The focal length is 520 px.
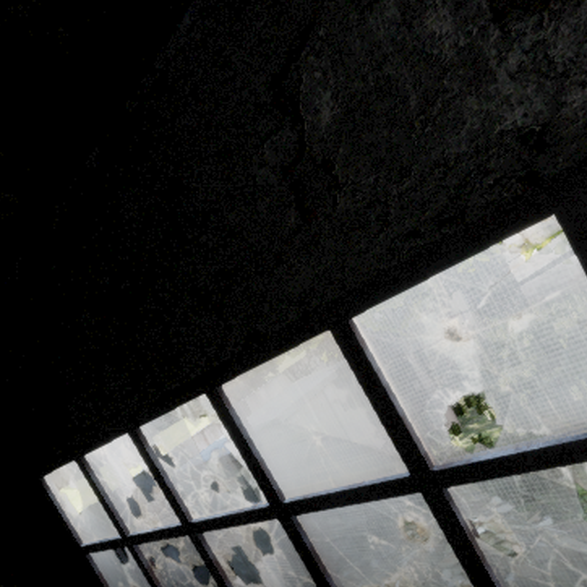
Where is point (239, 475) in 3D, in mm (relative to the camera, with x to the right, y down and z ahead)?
(-1113, 3768, 10087)

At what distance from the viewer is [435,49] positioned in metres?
2.56

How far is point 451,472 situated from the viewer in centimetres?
306

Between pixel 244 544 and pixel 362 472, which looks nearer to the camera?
pixel 244 544

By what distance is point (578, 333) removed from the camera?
732 inches

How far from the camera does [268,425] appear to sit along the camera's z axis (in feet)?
35.9

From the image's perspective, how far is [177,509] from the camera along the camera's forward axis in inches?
184

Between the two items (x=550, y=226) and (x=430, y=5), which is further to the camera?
(x=550, y=226)

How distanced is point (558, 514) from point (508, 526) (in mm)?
1714

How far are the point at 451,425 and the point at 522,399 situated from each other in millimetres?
1933

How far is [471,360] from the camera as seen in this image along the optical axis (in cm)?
1974

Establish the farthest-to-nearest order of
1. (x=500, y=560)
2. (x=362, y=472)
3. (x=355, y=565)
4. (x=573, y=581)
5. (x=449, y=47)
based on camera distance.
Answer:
(x=362, y=472) → (x=355, y=565) → (x=500, y=560) → (x=573, y=581) → (x=449, y=47)

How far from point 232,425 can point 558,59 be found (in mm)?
2919

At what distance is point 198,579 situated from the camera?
12.1m

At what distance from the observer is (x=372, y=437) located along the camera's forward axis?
533 inches

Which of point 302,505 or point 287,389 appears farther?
point 287,389

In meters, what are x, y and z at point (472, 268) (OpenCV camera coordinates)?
(2.64, -0.28, 8.33)

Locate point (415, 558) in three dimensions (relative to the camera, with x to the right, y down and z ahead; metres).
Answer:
(1.95, 4.25, 7.91)

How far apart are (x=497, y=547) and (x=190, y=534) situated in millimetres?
4986

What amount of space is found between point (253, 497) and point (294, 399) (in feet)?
9.35

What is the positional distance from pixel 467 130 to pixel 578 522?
8398mm

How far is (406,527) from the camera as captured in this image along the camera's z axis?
1094cm

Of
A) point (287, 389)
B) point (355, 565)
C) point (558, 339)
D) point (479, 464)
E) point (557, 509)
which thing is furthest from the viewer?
point (558, 339)
